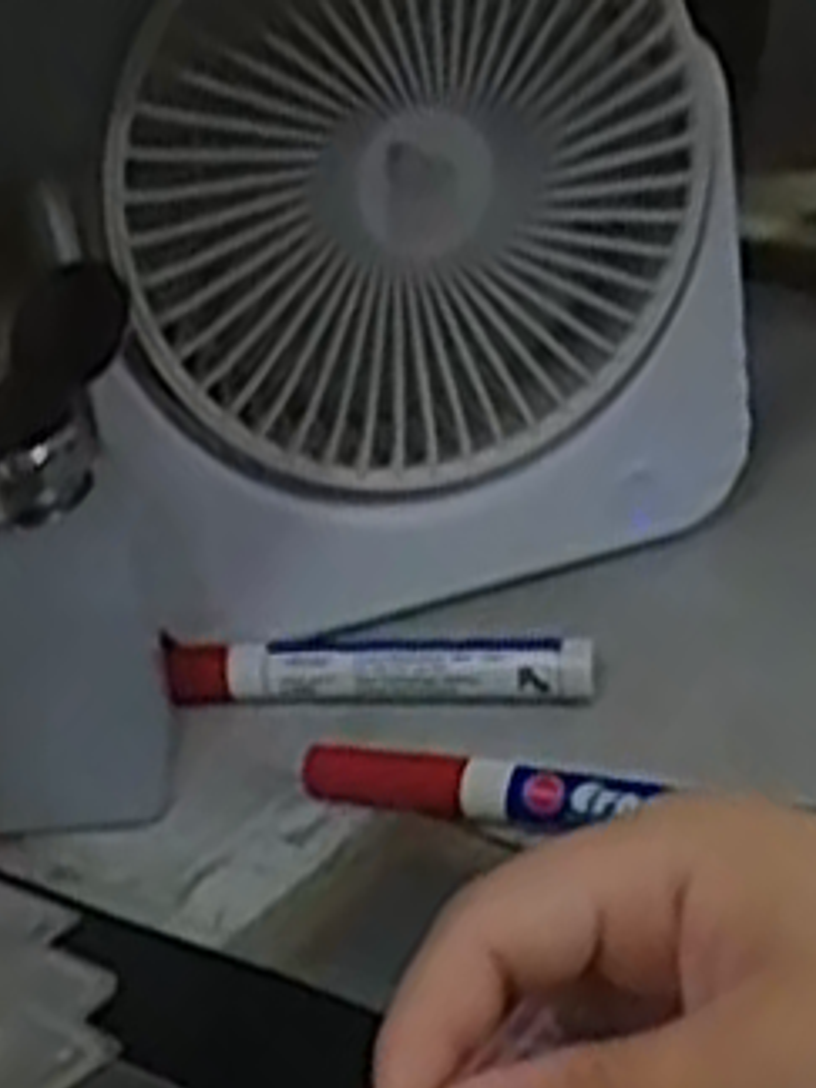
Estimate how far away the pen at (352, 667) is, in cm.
55.8
